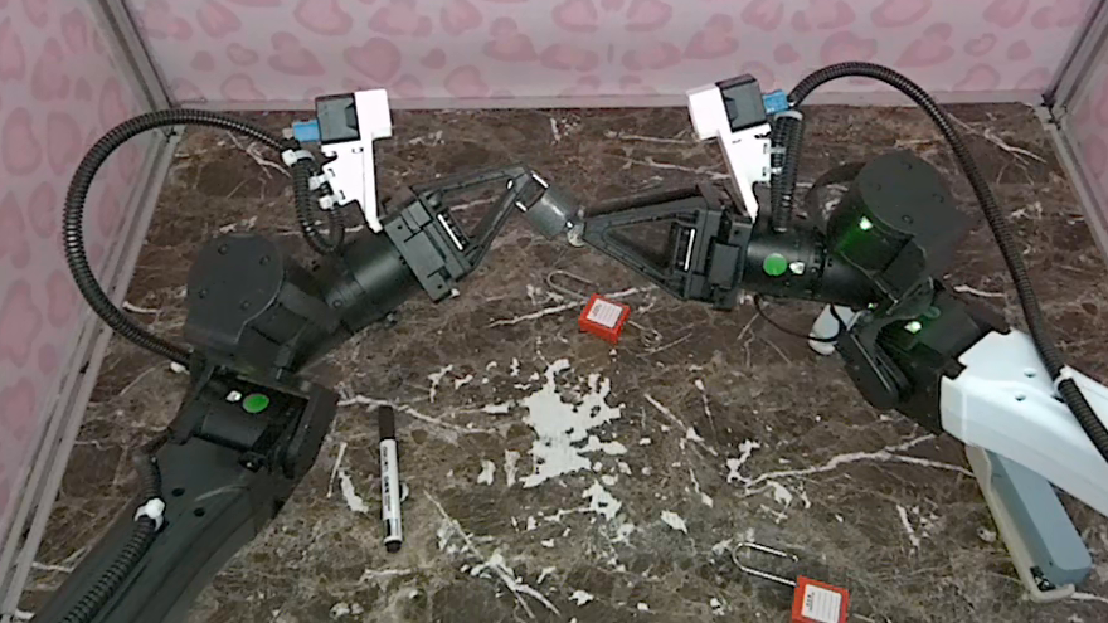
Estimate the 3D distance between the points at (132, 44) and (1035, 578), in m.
1.131
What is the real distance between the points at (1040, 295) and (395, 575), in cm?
74.2
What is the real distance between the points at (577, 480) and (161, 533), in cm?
47.7
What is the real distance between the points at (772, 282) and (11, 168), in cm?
78.6
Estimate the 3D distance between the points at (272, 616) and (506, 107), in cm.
65.2
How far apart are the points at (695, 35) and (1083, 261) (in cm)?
52.0
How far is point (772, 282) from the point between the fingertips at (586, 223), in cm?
12.9
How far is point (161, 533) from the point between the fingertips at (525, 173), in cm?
30.4
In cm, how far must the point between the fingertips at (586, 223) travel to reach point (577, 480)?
37.2
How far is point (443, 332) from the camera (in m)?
1.016
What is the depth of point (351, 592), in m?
0.846
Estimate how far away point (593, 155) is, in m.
1.179
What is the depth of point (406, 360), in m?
0.999
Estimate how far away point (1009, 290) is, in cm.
104.4
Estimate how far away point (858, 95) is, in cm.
127.5
